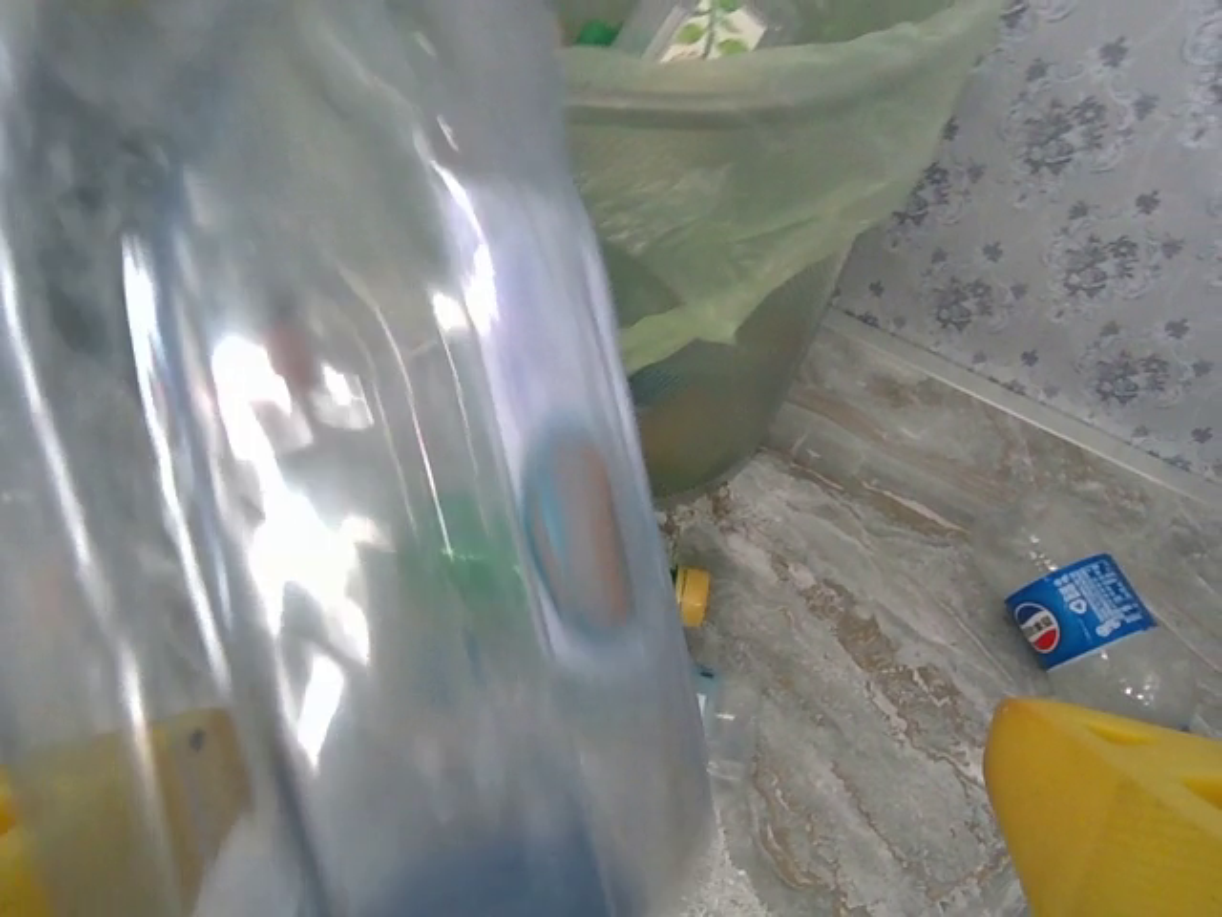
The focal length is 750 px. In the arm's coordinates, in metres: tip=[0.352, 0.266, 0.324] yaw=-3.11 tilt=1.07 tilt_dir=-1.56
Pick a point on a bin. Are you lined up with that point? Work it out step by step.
Bin: at (736, 172)
Going straight down, the gripper lands: below the picture
Offset right in the picture: about 0.037 m
Offset up in the picture: about 0.169 m
Picture right, in the arm's axes = (cos(yaw), sin(yaw)) = (cos(-3.11), sin(-3.11)) = (-1.000, -0.032)
Picture up, in the arm's axes = (-sin(yaw), cos(yaw)) = (0.032, -1.000)
Move = offset right * picture right + offset up * picture up = 0.037 * (-1.000, -0.032) + 0.169 * (0.032, -1.000) = (-0.032, -0.170) m
New position = tip + move = (0.352, 0.266) + (-0.032, -0.170) = (0.320, 0.096) m
Length of the move = sqrt((-0.032)^2 + (-0.170)^2) = 0.173 m
Lined up (within 0.02 m)? 0.173 >= 0.02, so no
